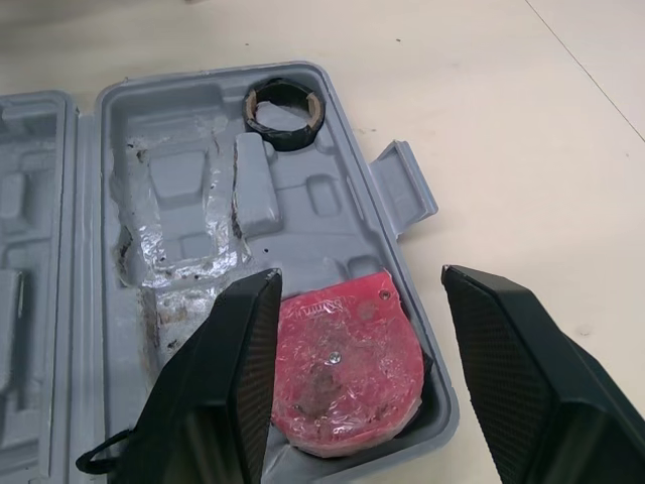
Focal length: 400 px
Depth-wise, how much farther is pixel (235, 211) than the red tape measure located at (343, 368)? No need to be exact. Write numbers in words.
Four centimetres.
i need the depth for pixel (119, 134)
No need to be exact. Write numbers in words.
Twenty centimetres.
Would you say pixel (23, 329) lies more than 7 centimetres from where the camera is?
Yes.
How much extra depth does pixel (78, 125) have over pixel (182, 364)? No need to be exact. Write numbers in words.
Thirteen centimetres.
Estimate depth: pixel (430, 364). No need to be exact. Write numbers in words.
Fifteen centimetres.
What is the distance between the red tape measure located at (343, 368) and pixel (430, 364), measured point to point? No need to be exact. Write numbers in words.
Three centimetres.
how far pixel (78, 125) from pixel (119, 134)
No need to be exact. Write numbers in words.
Two centimetres.
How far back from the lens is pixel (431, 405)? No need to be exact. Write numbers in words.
Fourteen centimetres.
